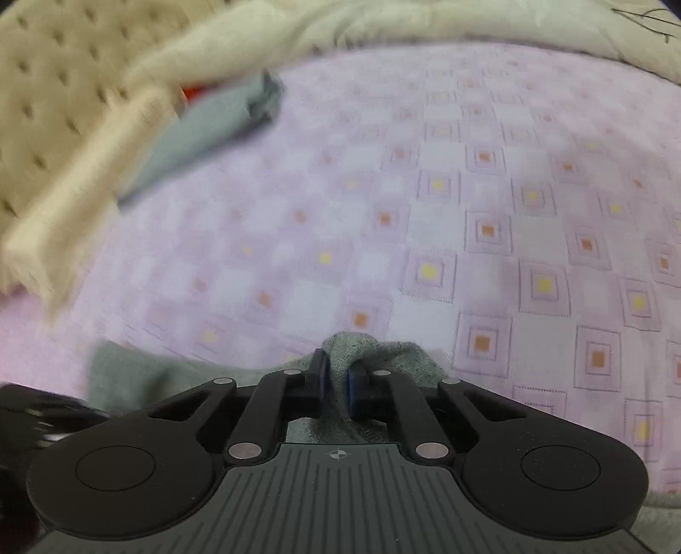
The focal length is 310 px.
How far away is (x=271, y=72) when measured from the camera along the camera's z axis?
419 millimetres

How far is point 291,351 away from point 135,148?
0.631 m

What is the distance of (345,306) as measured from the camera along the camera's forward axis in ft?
0.570

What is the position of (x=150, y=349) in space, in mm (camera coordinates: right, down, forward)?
(-147, 45, 212)

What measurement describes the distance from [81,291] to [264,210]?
0.279 m

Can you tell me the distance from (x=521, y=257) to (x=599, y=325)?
5.7cm

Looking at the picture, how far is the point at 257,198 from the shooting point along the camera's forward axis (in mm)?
248

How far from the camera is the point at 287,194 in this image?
237 mm

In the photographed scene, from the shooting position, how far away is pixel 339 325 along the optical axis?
169 millimetres

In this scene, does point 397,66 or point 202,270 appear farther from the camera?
point 397,66

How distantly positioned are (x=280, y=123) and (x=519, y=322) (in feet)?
0.981

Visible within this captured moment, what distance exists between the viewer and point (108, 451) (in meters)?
0.048

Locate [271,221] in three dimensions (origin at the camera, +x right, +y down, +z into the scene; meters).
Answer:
(-0.051, -0.051, 0.228)

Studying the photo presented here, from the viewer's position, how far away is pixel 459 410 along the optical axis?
0.235 ft

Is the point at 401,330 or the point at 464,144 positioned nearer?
the point at 401,330

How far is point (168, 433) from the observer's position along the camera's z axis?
0.058 metres

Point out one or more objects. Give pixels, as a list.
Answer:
- tufted headboard [55,85]

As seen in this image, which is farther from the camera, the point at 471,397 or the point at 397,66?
the point at 397,66
